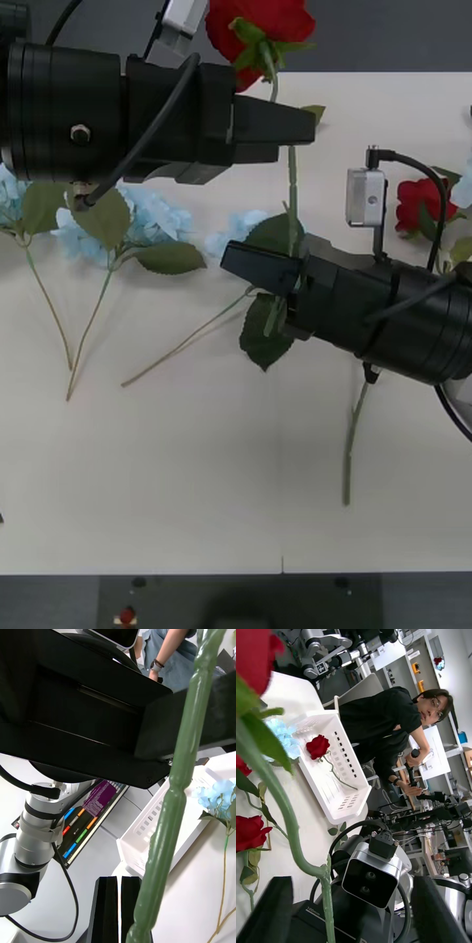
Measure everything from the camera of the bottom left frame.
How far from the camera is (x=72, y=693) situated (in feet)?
0.305

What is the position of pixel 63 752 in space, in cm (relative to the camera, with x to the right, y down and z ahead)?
(-2.6, -1.7, 9.7)

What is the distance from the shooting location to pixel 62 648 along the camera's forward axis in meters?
0.089

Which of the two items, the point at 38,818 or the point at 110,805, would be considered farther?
the point at 110,805

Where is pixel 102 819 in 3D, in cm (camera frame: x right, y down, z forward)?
(-14.2, 34.4, 204.7)

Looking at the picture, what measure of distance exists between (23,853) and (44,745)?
280 mm

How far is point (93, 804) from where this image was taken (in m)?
2.033

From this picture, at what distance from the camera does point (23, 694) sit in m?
0.086

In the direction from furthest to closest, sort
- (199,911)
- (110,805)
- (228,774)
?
(110,805), (228,774), (199,911)

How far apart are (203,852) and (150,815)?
0.979 feet

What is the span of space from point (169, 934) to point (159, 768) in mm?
439

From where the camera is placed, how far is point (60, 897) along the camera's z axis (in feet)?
8.092

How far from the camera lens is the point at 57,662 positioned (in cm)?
8.9

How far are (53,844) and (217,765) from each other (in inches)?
26.45

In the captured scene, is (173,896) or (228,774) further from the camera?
(228,774)

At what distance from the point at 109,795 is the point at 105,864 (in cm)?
100.2

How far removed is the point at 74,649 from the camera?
9.0 centimetres

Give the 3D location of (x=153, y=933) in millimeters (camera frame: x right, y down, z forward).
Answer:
(88, 338, 440)

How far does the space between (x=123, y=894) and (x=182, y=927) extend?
395mm

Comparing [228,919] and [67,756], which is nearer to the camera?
[67,756]

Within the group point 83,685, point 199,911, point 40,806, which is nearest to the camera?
point 83,685

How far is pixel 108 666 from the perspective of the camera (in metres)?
0.095

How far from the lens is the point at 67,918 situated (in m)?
2.488
